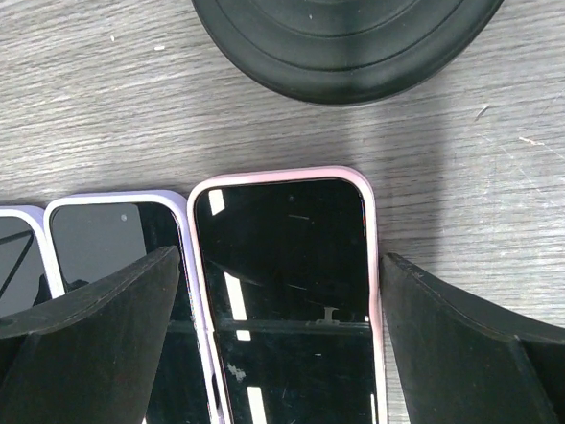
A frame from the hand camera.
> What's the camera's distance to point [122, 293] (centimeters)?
I'd estimate 10.0 cm.
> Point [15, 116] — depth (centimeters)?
It's roughly 17.5 cm from the lens.
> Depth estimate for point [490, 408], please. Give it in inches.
I'd say 2.7 in.
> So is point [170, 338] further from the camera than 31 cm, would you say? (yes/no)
no
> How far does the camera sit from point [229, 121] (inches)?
Point [229, 121] sits about 5.9 in away.
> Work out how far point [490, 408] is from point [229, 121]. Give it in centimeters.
Straight line: 12.5 cm.
